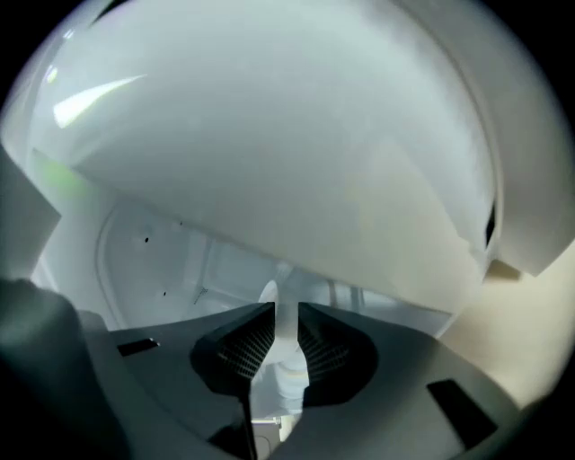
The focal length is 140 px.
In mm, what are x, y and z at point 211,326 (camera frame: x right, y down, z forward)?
(-38, 47, 59)

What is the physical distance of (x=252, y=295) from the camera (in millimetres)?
317

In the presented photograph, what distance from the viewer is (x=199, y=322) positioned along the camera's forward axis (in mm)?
61

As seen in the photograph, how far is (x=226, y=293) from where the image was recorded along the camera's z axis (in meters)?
0.31

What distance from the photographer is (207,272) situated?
294 mm

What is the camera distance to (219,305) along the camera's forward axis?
0.969 ft

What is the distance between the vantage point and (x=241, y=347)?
62 mm

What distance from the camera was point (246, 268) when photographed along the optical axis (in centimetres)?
30.6

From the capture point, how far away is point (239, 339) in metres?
0.06

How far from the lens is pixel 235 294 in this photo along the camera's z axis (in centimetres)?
31.3
